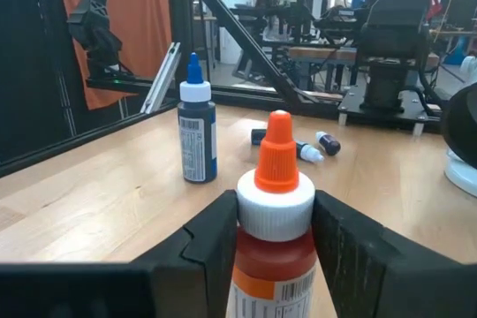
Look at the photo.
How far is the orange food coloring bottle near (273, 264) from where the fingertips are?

around 2.3 cm

